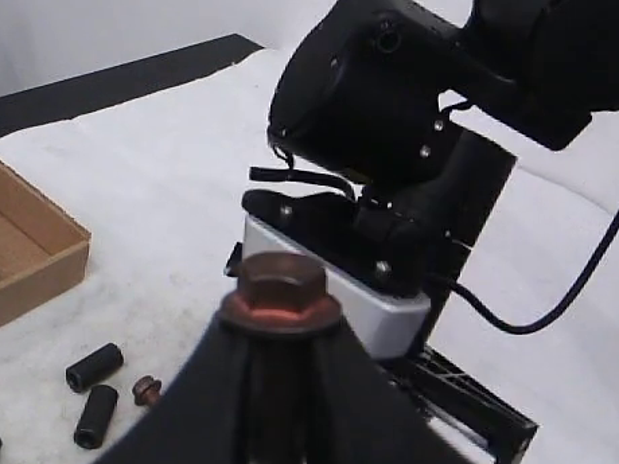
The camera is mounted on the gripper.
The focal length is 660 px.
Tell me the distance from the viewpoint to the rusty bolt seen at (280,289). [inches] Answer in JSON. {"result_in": 3.9}
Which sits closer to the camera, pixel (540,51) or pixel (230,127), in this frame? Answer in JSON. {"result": "pixel (540,51)"}
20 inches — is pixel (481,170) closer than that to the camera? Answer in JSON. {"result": true}
